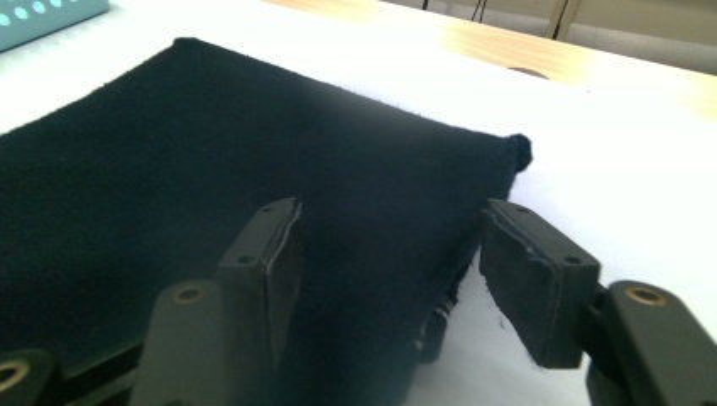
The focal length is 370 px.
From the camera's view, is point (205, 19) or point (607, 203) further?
point (205, 19)

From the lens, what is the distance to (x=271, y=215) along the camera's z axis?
0.310ft

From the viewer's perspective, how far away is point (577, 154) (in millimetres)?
209

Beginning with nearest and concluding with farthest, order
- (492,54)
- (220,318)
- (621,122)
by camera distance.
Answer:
(220,318)
(621,122)
(492,54)

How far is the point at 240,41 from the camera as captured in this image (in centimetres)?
31.7

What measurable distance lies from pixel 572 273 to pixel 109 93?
0.839 feet

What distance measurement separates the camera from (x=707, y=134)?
0.213 metres

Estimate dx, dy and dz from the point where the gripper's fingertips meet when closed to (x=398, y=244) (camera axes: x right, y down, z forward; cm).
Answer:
(0.8, 1.1, 3.7)

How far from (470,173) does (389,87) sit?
0.376 ft

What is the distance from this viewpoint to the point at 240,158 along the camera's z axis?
0.191 meters

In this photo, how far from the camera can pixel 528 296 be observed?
3.11 inches

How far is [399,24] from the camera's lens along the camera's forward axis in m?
0.365

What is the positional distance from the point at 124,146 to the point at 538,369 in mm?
220

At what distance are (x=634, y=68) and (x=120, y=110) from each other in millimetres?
377

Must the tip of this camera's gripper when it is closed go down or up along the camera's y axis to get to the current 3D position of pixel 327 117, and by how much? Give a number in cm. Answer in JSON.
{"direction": "up", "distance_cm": 5.4}

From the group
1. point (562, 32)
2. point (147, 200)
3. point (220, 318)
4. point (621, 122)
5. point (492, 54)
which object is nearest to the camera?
point (220, 318)

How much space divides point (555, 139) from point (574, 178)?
3.2cm

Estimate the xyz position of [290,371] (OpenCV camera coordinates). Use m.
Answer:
(-0.019, 0.048, 0.105)

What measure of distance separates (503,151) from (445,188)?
3.7 cm

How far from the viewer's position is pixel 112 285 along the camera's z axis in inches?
5.62

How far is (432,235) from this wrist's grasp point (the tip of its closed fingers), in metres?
0.044

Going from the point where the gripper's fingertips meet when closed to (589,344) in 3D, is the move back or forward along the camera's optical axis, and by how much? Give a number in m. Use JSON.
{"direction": "back", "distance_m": 0.046}

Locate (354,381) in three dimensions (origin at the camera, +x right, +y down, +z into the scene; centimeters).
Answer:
(-0.1, 5.0, 10.2)

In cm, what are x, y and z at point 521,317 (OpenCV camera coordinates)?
(3.7, 2.6, 8.2)

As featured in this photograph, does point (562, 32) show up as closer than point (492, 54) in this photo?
No

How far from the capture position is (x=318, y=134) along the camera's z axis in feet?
0.649

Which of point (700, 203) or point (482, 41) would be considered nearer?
point (700, 203)
